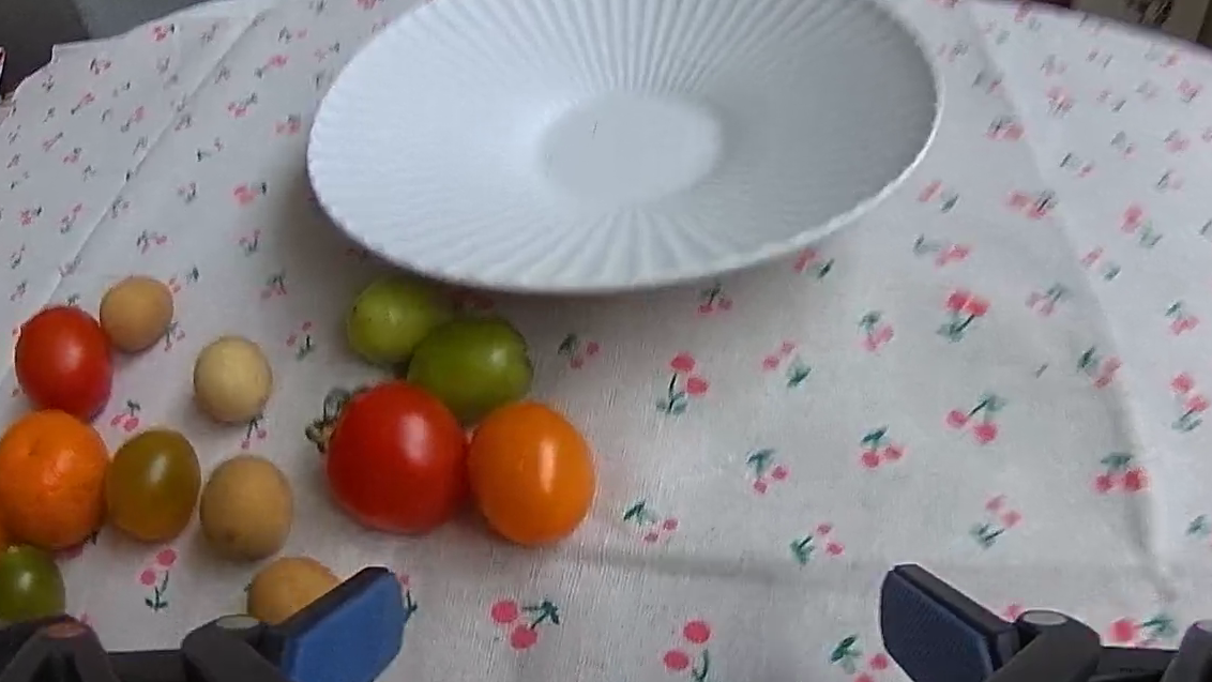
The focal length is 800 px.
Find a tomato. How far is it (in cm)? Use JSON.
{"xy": [394, 449], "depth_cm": 18.6}
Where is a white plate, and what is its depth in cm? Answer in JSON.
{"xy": [645, 110], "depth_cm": 28.9}
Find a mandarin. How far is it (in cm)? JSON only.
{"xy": [49, 458], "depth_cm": 18.2}
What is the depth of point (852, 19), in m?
0.267
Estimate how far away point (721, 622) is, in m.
0.177
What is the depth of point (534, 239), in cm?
22.4
